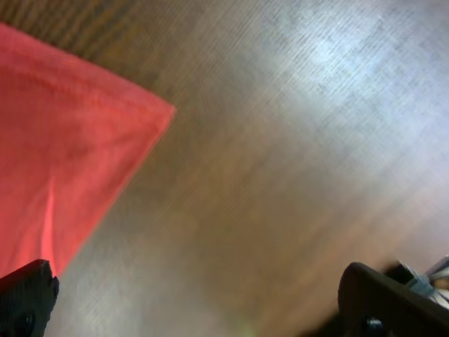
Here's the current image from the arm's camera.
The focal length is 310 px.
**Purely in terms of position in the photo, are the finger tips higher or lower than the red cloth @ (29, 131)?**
lower

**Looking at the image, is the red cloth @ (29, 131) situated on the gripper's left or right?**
left

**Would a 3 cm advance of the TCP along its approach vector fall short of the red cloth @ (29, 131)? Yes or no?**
yes

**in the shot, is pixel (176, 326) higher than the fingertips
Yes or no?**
no

